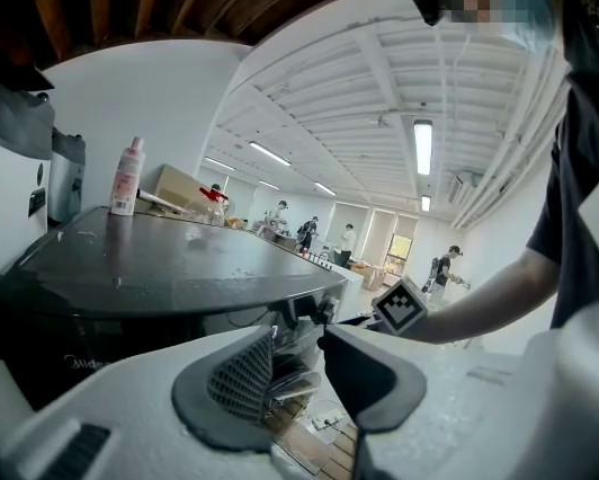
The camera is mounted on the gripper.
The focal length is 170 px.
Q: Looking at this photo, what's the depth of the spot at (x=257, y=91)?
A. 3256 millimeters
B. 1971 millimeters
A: B
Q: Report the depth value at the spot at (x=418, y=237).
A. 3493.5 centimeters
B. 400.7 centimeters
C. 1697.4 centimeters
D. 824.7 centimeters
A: B
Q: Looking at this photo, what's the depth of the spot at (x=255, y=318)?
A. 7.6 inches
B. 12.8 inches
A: A
